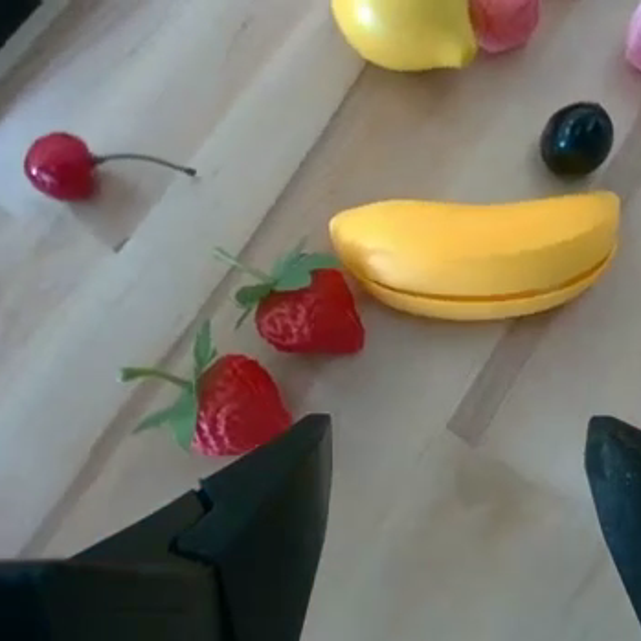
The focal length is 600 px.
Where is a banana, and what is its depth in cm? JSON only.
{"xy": [465, 263], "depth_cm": 17.6}
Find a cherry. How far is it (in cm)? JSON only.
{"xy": [61, 162], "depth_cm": 20.2}
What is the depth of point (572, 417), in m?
0.194
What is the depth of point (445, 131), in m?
0.219
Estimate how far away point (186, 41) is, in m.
0.232
